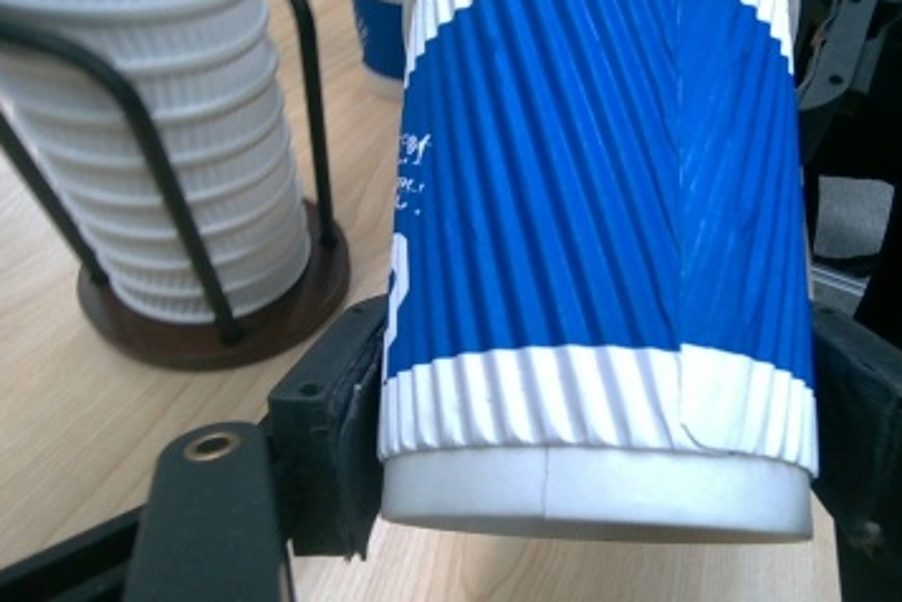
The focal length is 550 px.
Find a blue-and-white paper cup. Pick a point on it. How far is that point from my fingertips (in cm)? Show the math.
Where the fingertips would meet: at (575, 334), depth ≈ 11.4 cm
Blue-and-white paper cup: at (600, 395), depth ≈ 5.4 cm
Forward = object depth - fingertip depth = 5.4 - 11.4 = -6.0 cm
Right of the fingertips ≈ -0.3 cm
Down from the fingertips ≈ 0.2 cm
Distance = sqrt(forward^2 + right^2 + down^2) = sqrt((-6.0)^2 + (-0.3)^2 + 0.2^2) = 6.0 cm
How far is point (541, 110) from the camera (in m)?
0.061
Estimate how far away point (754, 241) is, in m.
0.062
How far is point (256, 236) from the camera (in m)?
0.206
